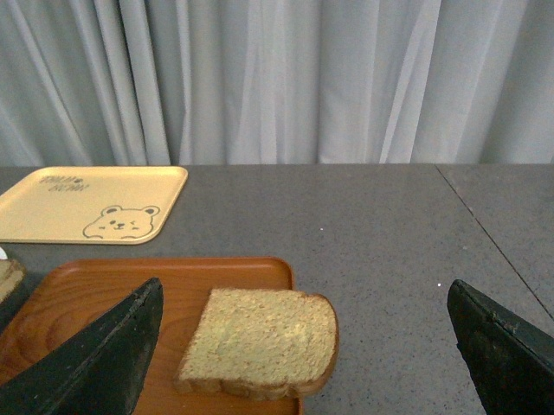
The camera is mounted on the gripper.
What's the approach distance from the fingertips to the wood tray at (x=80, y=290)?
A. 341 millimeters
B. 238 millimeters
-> B.
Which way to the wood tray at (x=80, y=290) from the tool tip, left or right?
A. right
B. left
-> B.
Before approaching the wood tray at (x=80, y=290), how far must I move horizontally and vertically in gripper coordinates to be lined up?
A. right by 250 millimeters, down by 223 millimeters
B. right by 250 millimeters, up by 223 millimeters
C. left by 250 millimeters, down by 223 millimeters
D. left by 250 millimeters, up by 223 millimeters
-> C.
